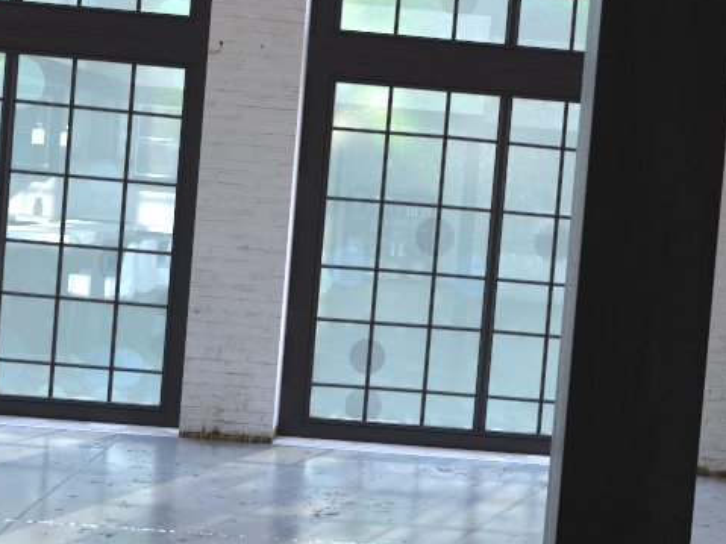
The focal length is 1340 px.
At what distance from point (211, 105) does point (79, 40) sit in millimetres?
959

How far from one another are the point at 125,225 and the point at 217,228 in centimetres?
69

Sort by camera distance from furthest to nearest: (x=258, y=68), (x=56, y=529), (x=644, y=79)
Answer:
(x=258, y=68)
(x=56, y=529)
(x=644, y=79)

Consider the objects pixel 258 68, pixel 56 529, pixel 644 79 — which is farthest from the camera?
pixel 258 68

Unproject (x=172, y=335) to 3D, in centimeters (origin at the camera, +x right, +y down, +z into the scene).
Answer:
(-115, 39, 841)

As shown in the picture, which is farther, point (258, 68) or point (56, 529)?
point (258, 68)

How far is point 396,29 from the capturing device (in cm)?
825

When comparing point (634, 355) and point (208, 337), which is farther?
point (208, 337)

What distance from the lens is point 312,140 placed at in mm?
8275

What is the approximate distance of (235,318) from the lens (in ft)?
26.6

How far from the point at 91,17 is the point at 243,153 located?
1280 mm

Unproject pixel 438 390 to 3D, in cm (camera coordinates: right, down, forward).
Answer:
(47, 74, 839)

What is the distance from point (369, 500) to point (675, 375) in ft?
17.9

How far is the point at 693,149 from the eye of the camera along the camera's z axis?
151cm

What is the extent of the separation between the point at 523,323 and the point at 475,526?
6.86 ft

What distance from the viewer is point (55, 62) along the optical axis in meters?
8.41

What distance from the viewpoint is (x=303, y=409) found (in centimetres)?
839

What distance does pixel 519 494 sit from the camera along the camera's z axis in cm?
722

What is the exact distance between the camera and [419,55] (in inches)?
323

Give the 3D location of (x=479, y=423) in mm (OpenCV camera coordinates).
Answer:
(727, 942, 8361)

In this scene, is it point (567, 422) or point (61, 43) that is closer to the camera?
point (567, 422)

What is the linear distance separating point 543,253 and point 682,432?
268 inches

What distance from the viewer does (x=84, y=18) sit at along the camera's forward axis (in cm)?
831
